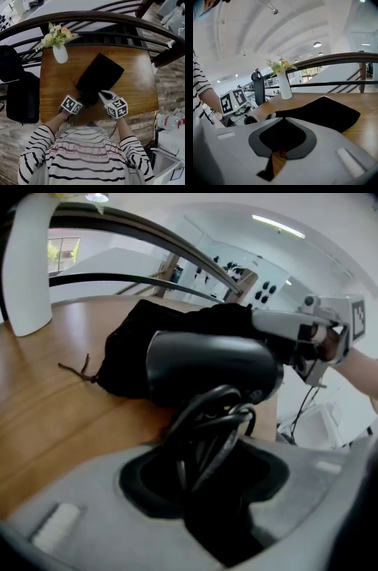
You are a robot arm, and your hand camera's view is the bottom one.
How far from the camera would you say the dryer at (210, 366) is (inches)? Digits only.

3.8

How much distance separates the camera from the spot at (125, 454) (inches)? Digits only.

2.6

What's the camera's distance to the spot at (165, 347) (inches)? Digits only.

3.8

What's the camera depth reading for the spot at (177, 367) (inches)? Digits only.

3.8

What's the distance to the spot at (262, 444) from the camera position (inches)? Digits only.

2.6

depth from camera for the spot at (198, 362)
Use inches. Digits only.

3.8

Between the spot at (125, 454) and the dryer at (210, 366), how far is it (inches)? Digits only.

3.8

